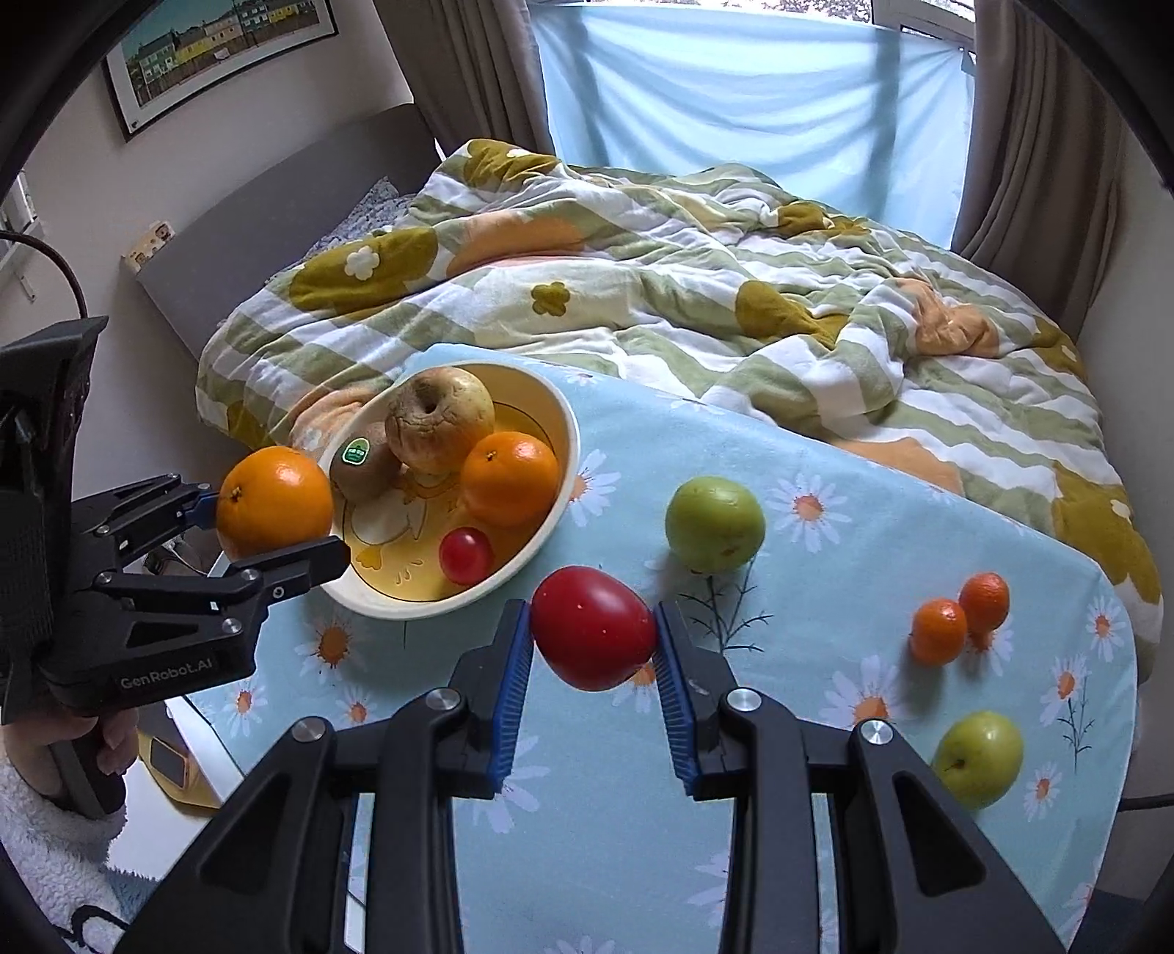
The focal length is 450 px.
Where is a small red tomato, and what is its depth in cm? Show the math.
Pixel: (593, 627)
Edges: (543, 581), (634, 672)
Apparent size = sqrt((634 - 543)**2 + (672 - 581)**2) = 129 px
True size ~ 3.3 cm
Distance = focal length * true size / apparent size = 450 * 3.3 / 129 = 11.5 cm
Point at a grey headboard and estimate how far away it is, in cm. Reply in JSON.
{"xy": [258, 230], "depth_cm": 80.7}
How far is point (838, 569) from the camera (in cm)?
23.2
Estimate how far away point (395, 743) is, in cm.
6.1
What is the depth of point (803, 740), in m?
0.07
